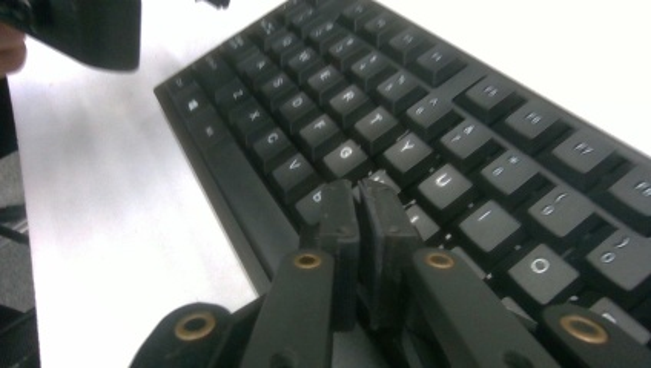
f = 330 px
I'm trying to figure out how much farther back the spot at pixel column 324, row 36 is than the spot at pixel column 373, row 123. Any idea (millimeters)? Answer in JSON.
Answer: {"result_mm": 36}
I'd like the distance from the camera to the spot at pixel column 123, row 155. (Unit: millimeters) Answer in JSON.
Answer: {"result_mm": 190}
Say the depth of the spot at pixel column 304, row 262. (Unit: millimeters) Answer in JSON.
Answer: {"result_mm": 68}
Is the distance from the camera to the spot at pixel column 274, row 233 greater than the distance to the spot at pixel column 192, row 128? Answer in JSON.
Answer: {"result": false}
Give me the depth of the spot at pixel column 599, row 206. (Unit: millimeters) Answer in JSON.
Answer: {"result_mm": 102}
